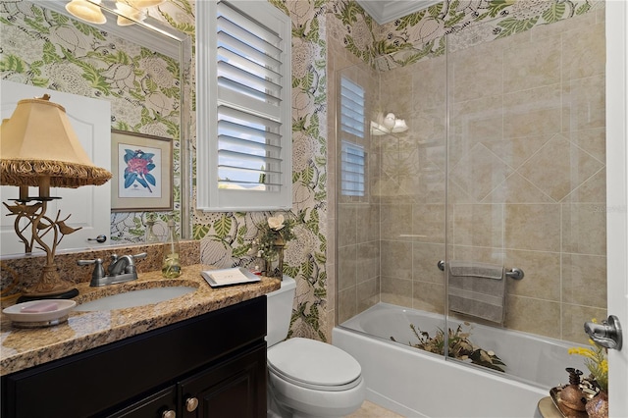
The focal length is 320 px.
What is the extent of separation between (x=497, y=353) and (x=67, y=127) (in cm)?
233

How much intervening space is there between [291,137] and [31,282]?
1.49m

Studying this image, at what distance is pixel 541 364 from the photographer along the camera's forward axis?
179cm

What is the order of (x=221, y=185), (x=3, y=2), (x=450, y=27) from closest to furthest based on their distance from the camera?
1. (x=3, y=2)
2. (x=221, y=185)
3. (x=450, y=27)

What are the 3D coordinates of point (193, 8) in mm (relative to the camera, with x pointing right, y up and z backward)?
(-597, 997, -1583)

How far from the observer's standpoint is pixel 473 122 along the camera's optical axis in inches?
80.7

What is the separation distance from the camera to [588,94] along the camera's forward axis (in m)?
1.72

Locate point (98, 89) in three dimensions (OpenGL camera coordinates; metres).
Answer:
(-0.85, 0.47, -1.26)

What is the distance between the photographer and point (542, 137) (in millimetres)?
1875

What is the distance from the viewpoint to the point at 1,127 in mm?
960

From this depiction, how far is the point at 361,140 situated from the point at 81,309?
1.89m

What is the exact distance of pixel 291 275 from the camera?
6.88 ft

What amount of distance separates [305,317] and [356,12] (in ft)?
7.42

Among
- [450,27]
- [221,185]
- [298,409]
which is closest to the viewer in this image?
[298,409]

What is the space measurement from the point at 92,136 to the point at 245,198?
79cm

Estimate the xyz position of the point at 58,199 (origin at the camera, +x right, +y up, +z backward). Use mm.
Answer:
(-914, 33, -1139)

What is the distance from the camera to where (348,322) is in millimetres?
2225

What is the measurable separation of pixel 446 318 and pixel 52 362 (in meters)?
1.99

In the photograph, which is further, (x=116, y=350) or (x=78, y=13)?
(x=78, y=13)

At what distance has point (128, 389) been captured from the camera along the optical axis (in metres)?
0.79

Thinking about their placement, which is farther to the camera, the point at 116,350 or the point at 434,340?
the point at 434,340

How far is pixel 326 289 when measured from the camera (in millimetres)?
2096

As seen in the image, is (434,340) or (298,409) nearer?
(298,409)
